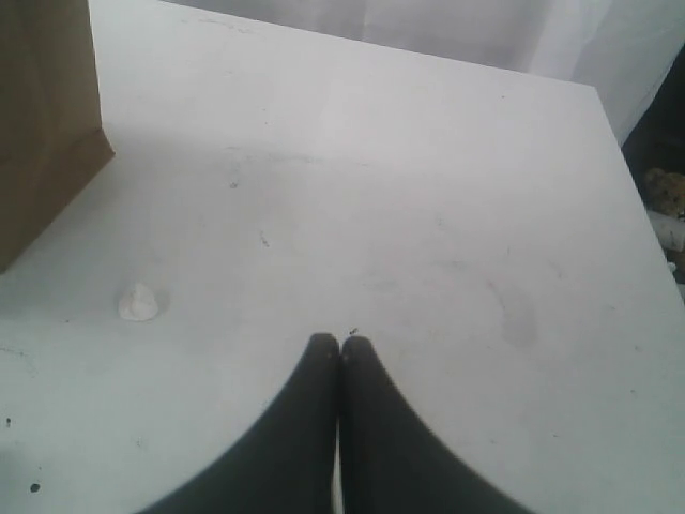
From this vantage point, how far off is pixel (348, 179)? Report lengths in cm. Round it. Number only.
48
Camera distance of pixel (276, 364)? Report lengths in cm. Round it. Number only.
34
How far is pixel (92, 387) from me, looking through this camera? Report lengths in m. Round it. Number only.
0.32
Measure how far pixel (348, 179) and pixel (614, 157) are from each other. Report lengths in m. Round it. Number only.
0.29
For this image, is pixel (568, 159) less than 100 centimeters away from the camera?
yes
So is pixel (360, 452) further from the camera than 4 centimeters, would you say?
yes
